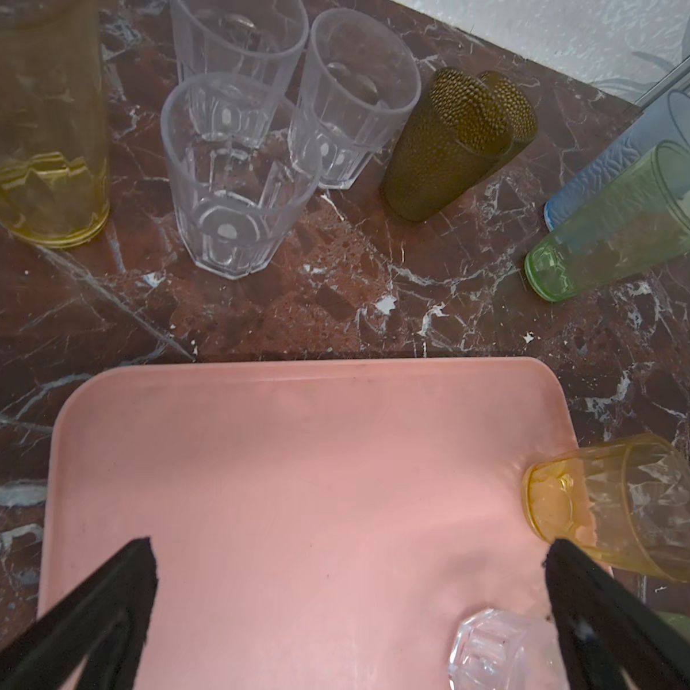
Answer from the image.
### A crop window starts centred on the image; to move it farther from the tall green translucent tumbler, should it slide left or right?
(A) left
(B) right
A

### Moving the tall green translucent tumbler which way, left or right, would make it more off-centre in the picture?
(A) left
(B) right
B

